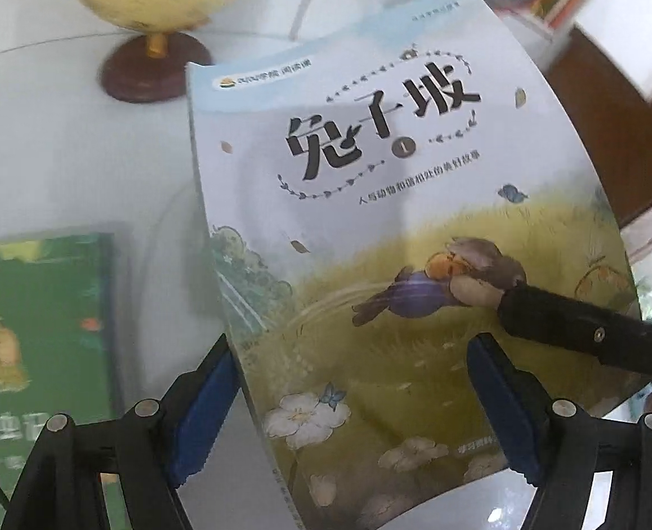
Give me the depth of pixel <98, 343>.
a. 157 millimetres
b. 325 millimetres
a
Give me the depth of pixel <575, 91>.
a. 266 millimetres
b. 148 millimetres
c. 479 millimetres
c
Give me the depth of pixel <138, 355>.
a. 136 millimetres
b. 196 millimetres
c. 94 millimetres
b
Give me the depth of pixel <167, 152>.
a. 271 millimetres
b. 501 millimetres
c. 147 millimetres
d. 79 millimetres
a
